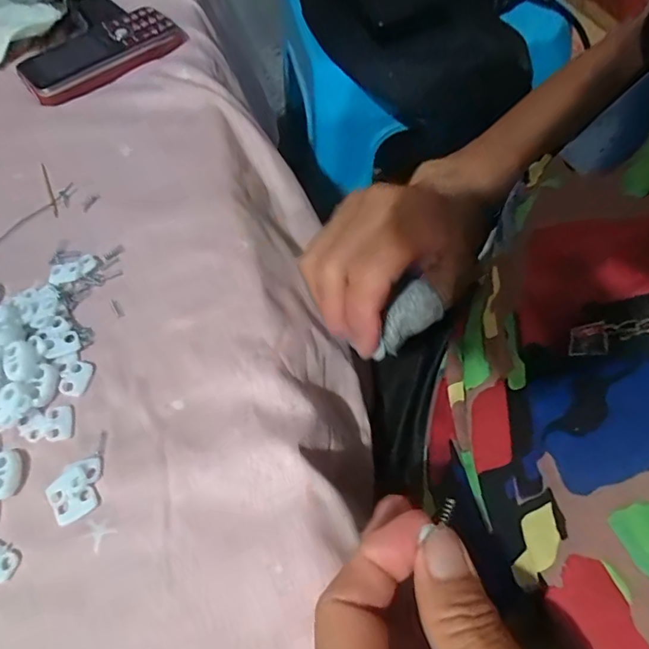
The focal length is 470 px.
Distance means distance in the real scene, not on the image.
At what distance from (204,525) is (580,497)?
0.468ft

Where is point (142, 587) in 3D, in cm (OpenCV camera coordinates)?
(-7.4, 10.7, 18.2)

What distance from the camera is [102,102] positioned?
1.173ft

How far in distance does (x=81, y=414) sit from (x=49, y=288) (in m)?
0.083

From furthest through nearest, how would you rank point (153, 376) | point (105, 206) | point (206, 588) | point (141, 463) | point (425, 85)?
1. point (425, 85)
2. point (105, 206)
3. point (153, 376)
4. point (141, 463)
5. point (206, 588)

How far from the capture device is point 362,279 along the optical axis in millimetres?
229

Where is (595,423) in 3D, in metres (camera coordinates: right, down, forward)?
(0.084, 0.031, 0.147)

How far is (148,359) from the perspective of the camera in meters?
0.240

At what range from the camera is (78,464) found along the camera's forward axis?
0.683 ft

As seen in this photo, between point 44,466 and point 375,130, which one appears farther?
point 375,130

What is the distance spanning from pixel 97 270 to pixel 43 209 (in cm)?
6.7

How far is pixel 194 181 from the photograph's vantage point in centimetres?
31.2

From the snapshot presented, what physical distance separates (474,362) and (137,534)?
0.567ft

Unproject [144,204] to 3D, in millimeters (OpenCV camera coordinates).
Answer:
(-116, -76, 302)

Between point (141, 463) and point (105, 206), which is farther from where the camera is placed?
point (105, 206)

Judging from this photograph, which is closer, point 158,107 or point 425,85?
point 158,107

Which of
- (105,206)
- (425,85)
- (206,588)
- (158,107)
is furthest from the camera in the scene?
(425,85)

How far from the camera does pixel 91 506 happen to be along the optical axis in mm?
200

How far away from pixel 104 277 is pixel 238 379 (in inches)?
4.34

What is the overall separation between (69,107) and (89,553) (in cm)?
31.9

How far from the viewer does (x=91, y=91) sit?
0.363 meters

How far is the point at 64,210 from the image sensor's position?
29.9cm

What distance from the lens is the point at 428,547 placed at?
150 millimetres
